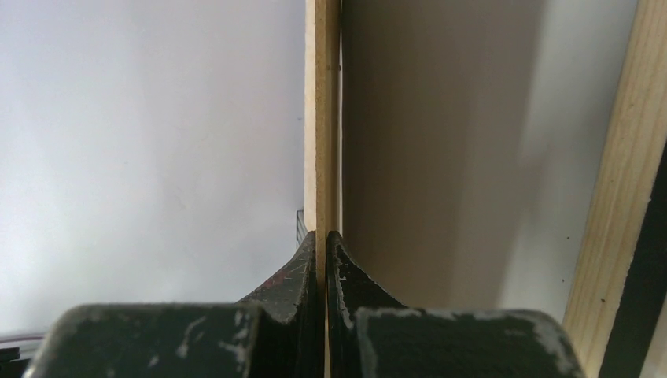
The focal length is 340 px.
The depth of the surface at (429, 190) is 9.5 inches.
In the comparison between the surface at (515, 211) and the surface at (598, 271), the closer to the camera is the surface at (598, 271).
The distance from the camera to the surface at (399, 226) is 10.8 inches.
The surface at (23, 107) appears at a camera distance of 21.6 inches.
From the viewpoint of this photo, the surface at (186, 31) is 22.2 inches away.
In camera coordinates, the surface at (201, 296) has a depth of 31.1 inches.
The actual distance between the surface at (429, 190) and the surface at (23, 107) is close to 26.2 inches.
